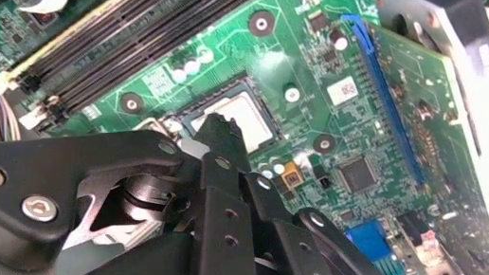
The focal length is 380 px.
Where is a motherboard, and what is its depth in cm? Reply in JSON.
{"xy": [261, 30], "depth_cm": 17.6}
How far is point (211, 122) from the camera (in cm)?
15.3
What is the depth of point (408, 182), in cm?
22.0
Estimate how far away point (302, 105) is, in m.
0.196
